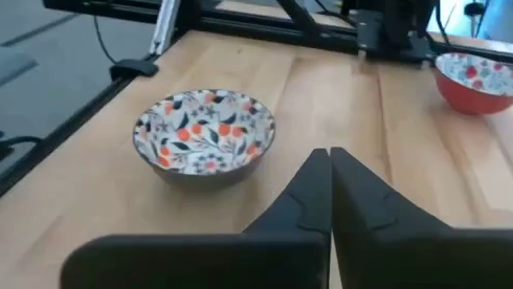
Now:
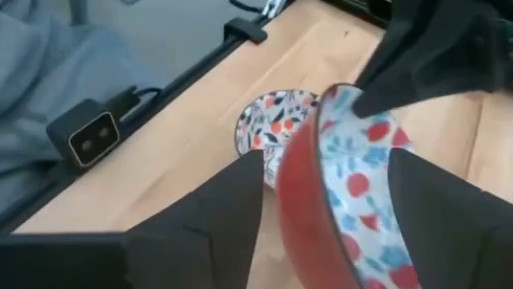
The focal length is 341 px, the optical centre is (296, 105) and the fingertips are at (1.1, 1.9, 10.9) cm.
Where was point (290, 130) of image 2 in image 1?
[200, 134]
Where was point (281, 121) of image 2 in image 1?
[187, 127]
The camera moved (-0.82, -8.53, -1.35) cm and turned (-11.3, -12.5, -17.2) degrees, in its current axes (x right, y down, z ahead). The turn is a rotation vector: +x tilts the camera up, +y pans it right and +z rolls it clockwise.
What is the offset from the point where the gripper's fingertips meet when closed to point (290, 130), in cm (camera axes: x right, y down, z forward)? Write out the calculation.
Same point in image 1: (200, 134)
Lens distortion: small
Without the rotation = (200, 134) rotated by (11.3, 12.5, 17.2) degrees = (281, 49)
Parallax in y = 49 - 130 = -81 px
Pixels from centre = 49 - 105 = -56 px
Depth = (focal length * move down - pixels from centre * move ahead) / parallax = (341 * (-8.53) - (-56) * (-1.35)) / (-81) = (-2908.73 - 75.6) / (-81) = -2984.33 / (-81) = 36.8 cm
Right of the camera = (x - centre x) * depth / focal length = (290 - 296) * 36.8 / 341 = -0.6 cm
Down from the camera = (y - centre y) * depth / focal length = (130 - 105) * 36.8 / 341 = 2.7 cm
Offset = (right, down, depth) - fingertips = (-0.6, 2.7, 36.8) - (1.1, 1.9, 10.9) = (-1.7, 0.8, 25.9) cm
Between the fingers? no
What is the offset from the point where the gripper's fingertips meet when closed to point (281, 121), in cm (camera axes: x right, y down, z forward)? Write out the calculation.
Same point in image 1: (187, 127)
Lens distortion: small
Without the rotation = (187, 127) rotated by (11.3, 12.5, 17.2) degrees = (271, 39)
Parallax in y = 39 - 121 = -82 px
Pixels from centre = 39 - 105 = -66 px
Depth = (focal length * move down - pixels from centre * move ahead) / parallax = (341 * (-8.53) - (-66) * (-1.35)) / (-82) = (-2908.73 - 89.1) / (-82) = -2997.83 / (-82) = 36.6 cm
Right of the camera = (x - centre x) * depth / focal length = (281 - 296) * 36.6 / 341 = -1.6 cm
Down from the camera = (y - centre y) * depth / focal length = (121 - 105) * 36.6 / 341 = 1.7 cm
Offset = (right, down, depth) - fingertips = (-1.6, 1.7, 36.6) - (1.1, 1.9, 10.9) = (-2.7, -0.2, 25.7) cm
Between the fingers? no
